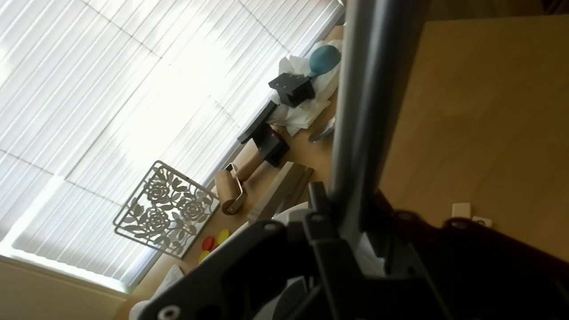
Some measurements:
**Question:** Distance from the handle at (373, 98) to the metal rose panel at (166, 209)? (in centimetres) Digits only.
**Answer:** 67

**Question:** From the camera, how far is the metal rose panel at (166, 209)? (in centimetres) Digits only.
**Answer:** 69

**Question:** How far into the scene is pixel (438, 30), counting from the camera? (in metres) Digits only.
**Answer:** 0.55

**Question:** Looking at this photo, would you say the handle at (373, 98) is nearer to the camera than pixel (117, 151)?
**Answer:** yes

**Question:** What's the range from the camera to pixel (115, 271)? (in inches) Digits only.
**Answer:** 32

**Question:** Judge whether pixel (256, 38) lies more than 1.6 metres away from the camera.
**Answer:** no

